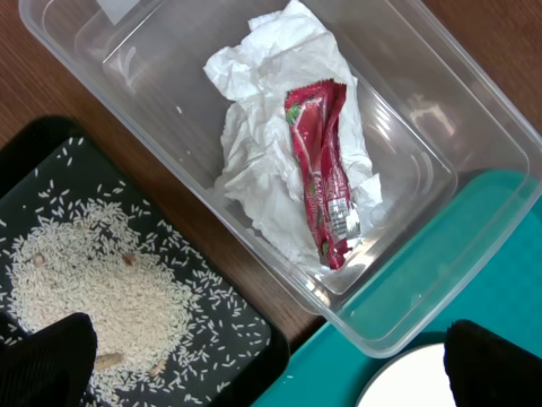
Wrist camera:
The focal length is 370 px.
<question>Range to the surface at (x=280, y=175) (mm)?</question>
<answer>roughly 276 mm</answer>
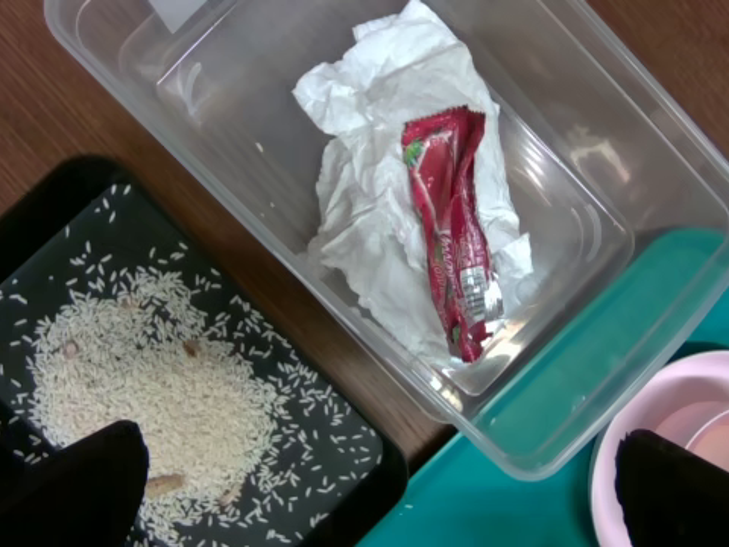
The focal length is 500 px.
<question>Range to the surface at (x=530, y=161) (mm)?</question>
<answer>roughly 329 mm</answer>
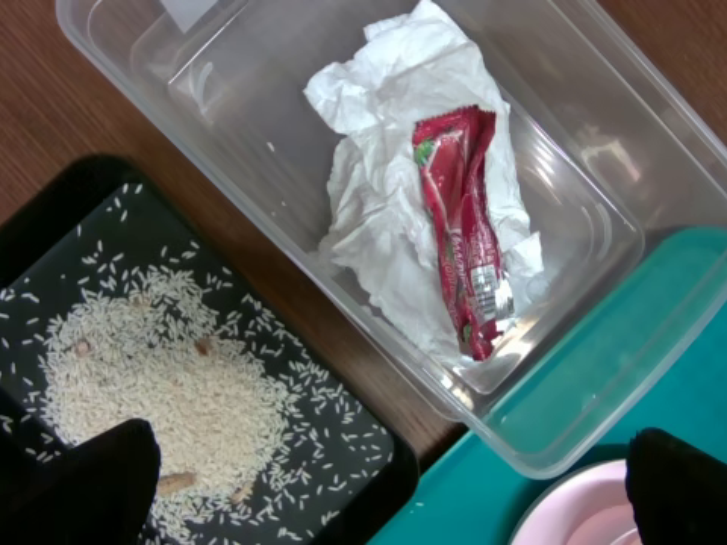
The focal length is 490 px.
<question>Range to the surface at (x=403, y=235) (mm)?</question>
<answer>roughly 274 mm</answer>
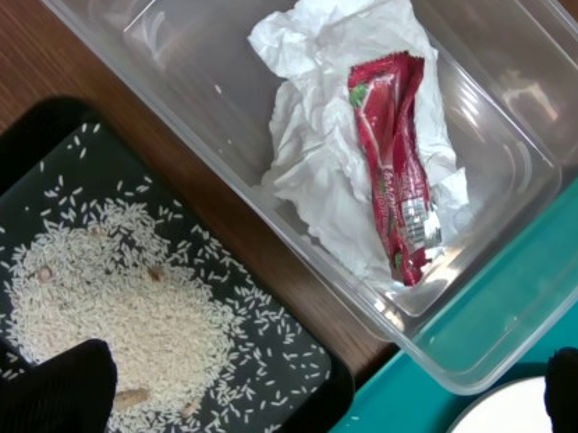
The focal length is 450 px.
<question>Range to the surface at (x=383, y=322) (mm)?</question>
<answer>roughly 251 mm</answer>
